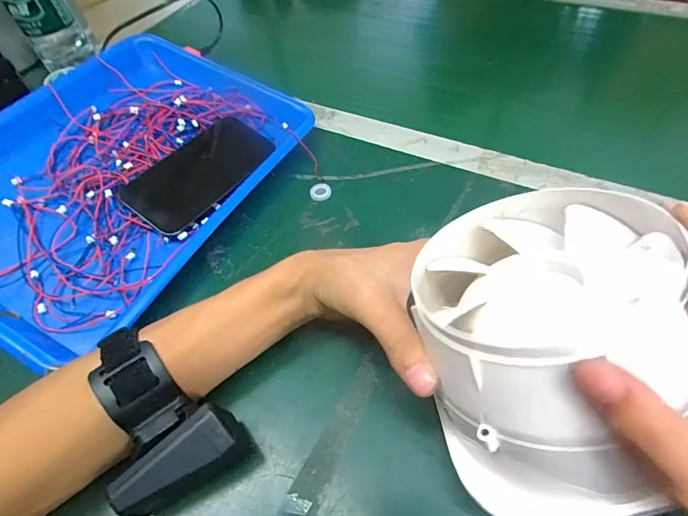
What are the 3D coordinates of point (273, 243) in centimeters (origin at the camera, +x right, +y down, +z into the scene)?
(-6.3, -1.3, 35.2)

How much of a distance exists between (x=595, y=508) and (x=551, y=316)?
0.087m

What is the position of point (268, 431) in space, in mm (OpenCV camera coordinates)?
(-50, 115, 261)

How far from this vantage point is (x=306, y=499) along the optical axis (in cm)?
23.6

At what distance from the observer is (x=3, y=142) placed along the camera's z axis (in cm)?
37.3

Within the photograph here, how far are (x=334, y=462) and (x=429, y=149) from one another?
0.307 metres

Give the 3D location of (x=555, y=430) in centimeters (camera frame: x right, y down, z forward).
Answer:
(8.1, 6.7, 15.2)

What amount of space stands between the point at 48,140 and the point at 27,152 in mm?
21

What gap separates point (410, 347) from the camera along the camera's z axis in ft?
0.642

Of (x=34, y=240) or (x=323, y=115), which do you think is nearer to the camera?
(x=34, y=240)

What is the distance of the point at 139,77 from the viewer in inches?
18.37

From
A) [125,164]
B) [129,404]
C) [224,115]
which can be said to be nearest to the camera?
[129,404]

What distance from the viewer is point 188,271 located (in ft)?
1.048

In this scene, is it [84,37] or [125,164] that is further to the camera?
[84,37]

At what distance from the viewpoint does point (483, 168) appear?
1.288 feet

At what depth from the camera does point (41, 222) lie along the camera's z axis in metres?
0.346

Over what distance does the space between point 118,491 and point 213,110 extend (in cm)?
36.0

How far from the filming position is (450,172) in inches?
15.46

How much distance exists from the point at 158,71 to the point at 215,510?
0.462 meters

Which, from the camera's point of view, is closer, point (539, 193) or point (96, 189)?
point (539, 193)

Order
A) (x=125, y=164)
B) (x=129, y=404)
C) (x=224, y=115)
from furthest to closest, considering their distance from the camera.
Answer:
(x=224, y=115)
(x=125, y=164)
(x=129, y=404)

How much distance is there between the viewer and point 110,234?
0.346 m

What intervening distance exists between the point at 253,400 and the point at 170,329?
78 millimetres
